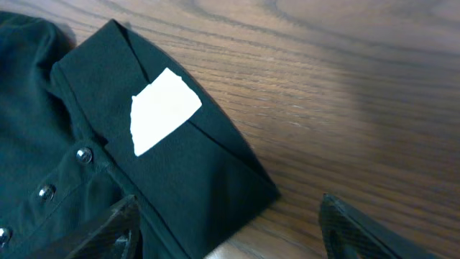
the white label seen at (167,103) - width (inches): 2.1
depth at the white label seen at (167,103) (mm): 170
